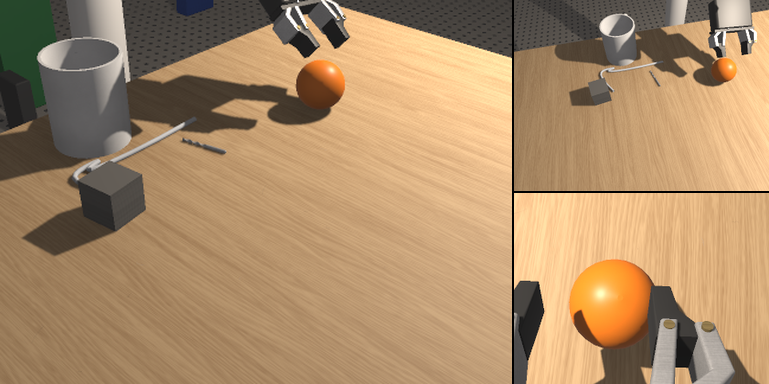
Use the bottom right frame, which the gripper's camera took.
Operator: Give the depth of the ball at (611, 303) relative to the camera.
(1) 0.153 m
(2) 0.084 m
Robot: 1
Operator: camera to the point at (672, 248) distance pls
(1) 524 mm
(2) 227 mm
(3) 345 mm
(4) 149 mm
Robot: 2
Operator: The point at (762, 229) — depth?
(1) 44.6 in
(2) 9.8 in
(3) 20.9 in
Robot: 2
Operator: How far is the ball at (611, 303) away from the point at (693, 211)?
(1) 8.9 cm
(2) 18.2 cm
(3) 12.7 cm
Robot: 3
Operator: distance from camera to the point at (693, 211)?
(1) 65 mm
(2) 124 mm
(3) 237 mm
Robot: 3
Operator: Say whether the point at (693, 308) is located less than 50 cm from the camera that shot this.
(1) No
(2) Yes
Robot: 2
